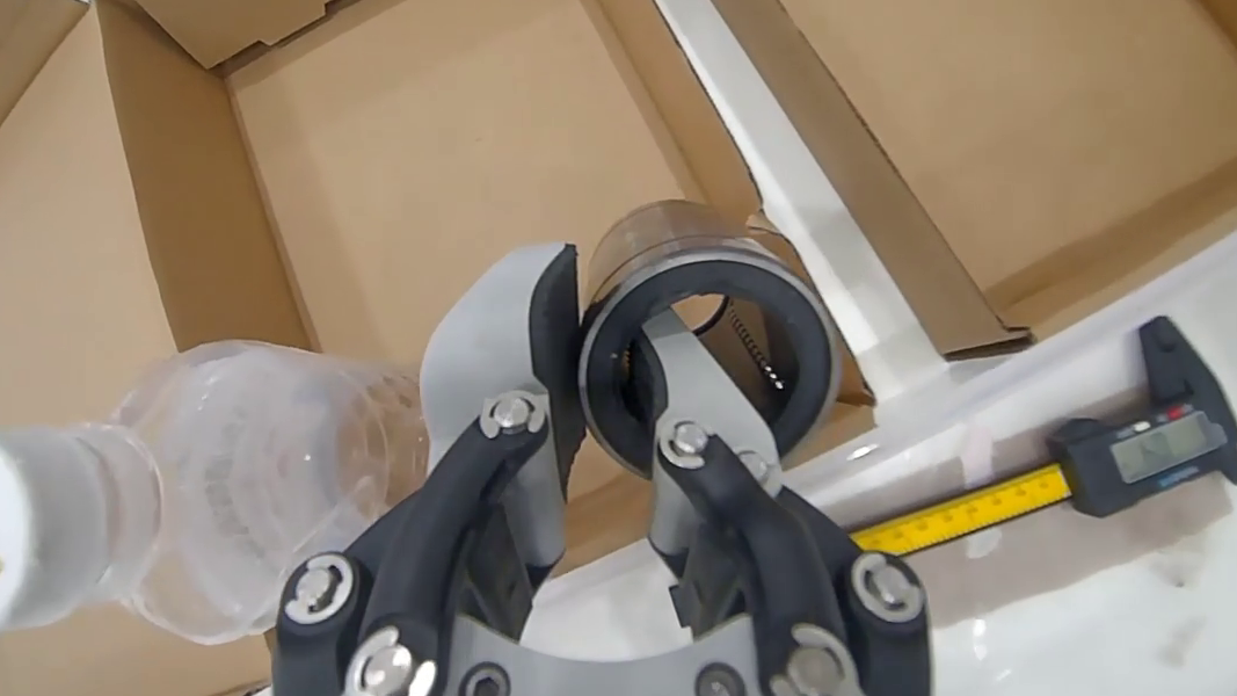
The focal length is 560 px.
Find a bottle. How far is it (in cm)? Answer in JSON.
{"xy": [246, 458], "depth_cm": 10.5}
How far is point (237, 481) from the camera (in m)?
0.103
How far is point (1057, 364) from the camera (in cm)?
22.4
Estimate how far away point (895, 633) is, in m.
0.068
